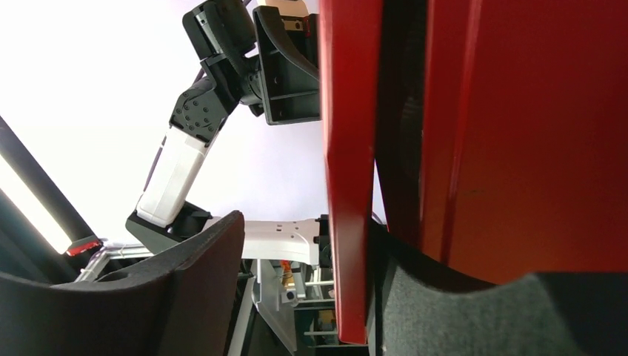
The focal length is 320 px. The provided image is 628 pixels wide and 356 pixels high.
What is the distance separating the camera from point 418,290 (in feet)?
0.210

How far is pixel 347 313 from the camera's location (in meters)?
0.118

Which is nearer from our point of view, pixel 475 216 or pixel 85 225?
pixel 475 216

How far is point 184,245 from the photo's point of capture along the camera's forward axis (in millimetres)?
99

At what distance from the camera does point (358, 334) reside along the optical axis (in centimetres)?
12.3

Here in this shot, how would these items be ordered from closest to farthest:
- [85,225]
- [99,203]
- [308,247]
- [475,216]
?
[475,216] < [308,247] < [99,203] < [85,225]

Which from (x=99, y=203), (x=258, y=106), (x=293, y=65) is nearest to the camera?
(x=293, y=65)

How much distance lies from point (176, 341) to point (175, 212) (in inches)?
17.71

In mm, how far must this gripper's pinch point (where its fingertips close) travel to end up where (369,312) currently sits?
53

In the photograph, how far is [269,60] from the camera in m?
0.275

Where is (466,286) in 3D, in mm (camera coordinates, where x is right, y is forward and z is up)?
(32, 65, -23)

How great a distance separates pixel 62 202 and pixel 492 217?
1.191 meters

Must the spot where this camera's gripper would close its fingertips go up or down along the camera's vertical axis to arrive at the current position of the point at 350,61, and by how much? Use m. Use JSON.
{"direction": "up", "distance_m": 0.046}

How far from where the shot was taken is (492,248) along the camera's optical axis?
9.3 centimetres

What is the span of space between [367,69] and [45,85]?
922 mm

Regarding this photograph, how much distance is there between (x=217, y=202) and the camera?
0.893 meters

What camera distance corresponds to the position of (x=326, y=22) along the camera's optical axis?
0.229 ft

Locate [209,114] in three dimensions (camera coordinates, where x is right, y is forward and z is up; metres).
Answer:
(-0.124, 0.389, 0.075)

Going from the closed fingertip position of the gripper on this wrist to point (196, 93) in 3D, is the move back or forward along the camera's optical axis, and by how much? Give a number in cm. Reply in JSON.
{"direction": "forward", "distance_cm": 22.8}

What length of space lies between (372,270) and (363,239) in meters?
0.014

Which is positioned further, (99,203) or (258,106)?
(99,203)

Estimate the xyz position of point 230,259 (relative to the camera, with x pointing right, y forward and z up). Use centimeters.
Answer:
(-3.1, 12.4, -3.2)

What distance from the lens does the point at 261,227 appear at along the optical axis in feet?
1.737

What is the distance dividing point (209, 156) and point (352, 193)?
776mm

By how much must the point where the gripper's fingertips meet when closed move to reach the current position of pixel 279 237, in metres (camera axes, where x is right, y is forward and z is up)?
(-0.045, 0.363, -0.079)

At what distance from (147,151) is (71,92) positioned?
0.680 ft

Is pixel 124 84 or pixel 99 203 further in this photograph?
pixel 99 203
